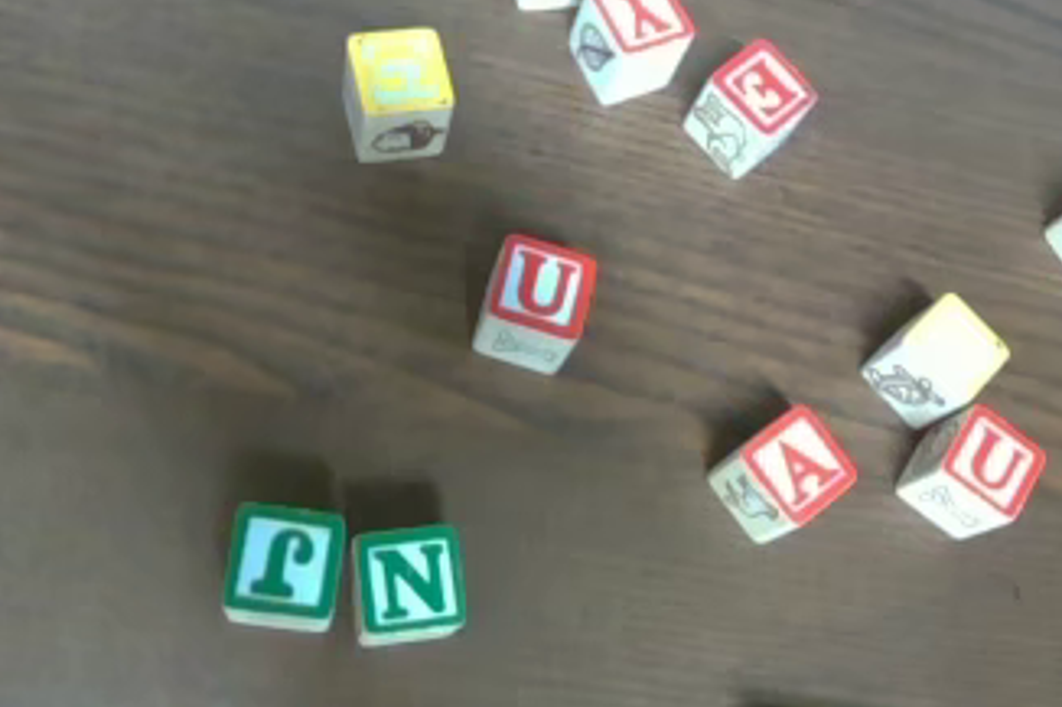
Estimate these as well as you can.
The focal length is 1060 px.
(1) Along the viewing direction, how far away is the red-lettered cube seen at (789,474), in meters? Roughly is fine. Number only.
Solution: 0.33
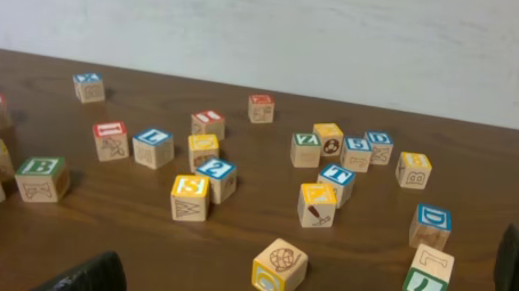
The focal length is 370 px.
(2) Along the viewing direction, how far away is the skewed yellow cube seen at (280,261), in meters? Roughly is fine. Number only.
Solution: 0.27
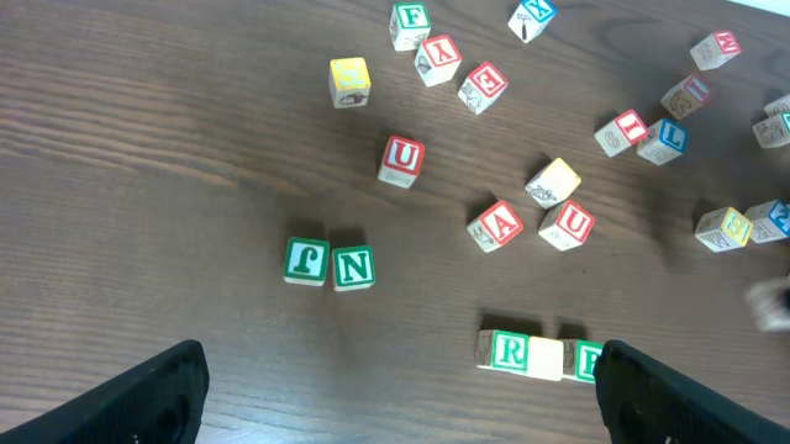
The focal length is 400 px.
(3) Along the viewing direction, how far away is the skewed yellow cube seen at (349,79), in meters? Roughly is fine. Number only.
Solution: 0.34
